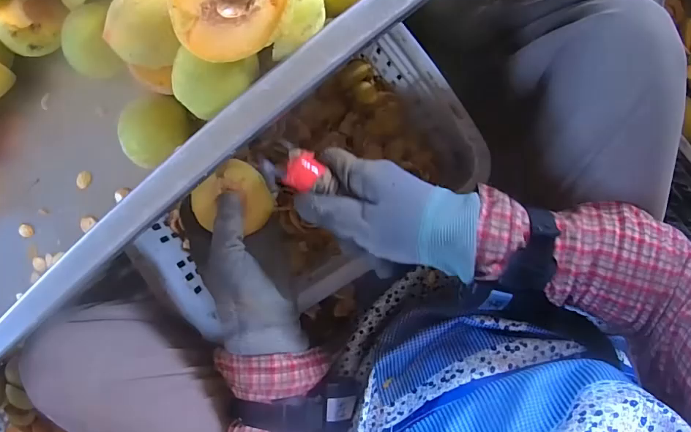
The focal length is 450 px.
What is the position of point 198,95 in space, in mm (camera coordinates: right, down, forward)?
(-81, -70, 241)

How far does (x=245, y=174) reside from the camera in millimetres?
329

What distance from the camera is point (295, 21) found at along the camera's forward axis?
226 millimetres

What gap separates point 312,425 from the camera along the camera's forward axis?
0.339 metres

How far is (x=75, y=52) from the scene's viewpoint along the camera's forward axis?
241 mm

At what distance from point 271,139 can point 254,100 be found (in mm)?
330

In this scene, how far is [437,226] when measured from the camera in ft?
0.960

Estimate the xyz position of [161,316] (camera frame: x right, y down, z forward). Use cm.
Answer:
(-14.6, 8.2, 33.6)

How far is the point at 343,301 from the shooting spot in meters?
0.696

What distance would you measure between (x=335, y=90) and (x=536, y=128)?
260 mm

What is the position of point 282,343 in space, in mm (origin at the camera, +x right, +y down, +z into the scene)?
(-45, 95, 326)

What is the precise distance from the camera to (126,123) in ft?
0.846

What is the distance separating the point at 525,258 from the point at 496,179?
0.487ft

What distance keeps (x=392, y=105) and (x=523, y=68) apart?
0.628 feet

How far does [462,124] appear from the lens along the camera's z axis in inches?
16.77

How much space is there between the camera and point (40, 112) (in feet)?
0.904
